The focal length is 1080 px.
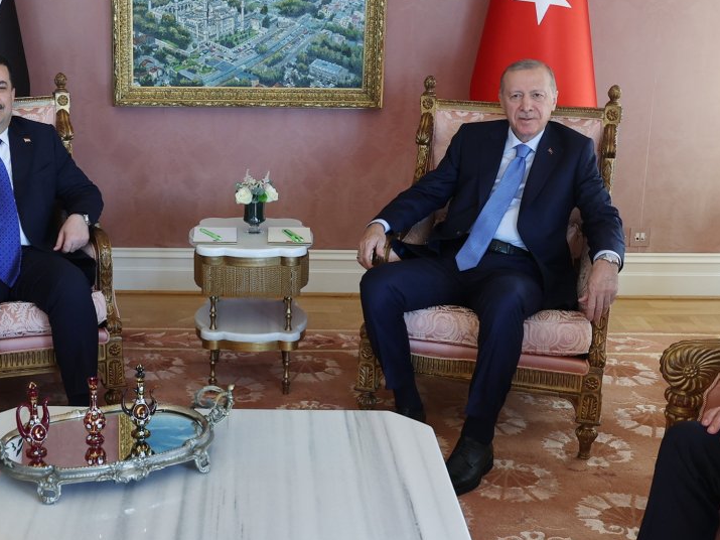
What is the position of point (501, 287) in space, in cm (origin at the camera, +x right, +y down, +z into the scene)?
(43, 5, 344)

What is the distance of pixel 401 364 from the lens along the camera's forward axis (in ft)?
11.6

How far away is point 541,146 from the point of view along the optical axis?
3.70 meters

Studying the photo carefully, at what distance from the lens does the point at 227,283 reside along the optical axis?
3.73 m

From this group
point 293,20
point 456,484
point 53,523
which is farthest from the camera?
point 293,20

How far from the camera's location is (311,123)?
15.5 feet

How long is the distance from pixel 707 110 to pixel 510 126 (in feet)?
5.02

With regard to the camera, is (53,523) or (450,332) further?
(450,332)

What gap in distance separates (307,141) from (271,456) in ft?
8.25

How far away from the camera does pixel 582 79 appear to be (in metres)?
4.51

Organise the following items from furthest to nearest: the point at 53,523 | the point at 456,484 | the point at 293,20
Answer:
the point at 293,20, the point at 456,484, the point at 53,523

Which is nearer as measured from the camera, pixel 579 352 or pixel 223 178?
pixel 579 352

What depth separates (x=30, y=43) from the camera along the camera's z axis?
4501 mm

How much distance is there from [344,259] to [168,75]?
1.14 m

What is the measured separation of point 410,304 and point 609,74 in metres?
1.80

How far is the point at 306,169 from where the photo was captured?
4.80m

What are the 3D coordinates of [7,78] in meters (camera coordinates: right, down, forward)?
(-1.17, -0.64, 3.47)

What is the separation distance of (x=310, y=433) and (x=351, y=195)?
238 cm

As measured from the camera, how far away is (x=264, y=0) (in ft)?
14.9

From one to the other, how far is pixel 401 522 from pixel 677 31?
10.7 feet

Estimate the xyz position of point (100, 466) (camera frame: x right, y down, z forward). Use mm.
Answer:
(-549, 418, 2249)

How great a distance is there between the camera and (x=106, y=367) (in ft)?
11.4
